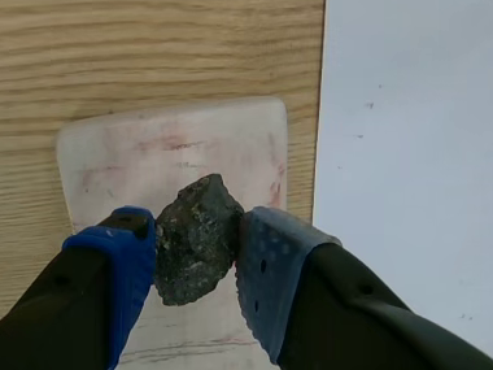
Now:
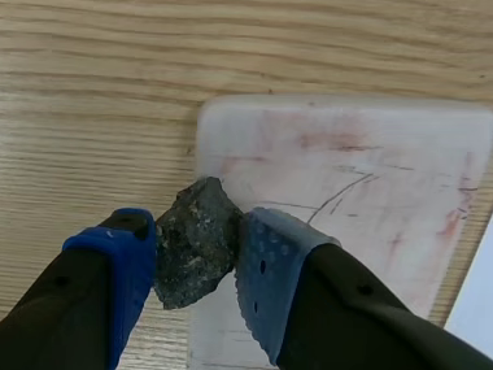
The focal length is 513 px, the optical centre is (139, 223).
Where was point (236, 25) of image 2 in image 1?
[73, 63]
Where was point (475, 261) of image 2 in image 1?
[316, 221]
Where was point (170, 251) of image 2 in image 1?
moved
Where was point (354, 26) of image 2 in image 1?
[165, 50]
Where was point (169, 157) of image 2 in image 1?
[46, 180]
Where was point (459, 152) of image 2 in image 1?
[264, 135]
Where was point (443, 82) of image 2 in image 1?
[245, 82]
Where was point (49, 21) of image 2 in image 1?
out of view
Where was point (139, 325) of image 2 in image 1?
hidden
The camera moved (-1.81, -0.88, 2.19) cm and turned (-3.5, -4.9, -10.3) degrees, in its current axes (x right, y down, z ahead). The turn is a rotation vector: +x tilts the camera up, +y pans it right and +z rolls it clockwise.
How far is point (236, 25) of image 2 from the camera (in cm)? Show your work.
In image 1: (73, 63)
Lens distortion: small
Without the rotation = (73, 63) rotated by (3.5, 4.9, 10.3) degrees = (149, 23)
Disparity in x = 149 - 236 = -87 px
Pixels from centre = 149 - 139 = 10 px
Depth = (focal length * move right - pixels from centre * move ahead) / disparity = (513 * (-1.81) - 10 * 2.19) / (-87) = (-928.53 - 21.9) / (-87) = -950.43 / (-87) = 10.9 cm
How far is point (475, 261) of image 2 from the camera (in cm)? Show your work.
In image 1: (316, 221)
Lens distortion: small
Without the rotation = (316, 221) rotated by (3.5, 4.9, 10.3) degrees = (367, 226)
Disparity in x = 367 - 475 = -108 px
Pixels from centre = 367 - 139 = 228 px
Depth = (focal length * move right - pixels from centre * move ahead) / disparity = (513 * (-1.81) - 228 * 2.19) / (-108) = (-928.53 - 499.32) / (-108) = -1427.85 / (-108) = 13.2 cm
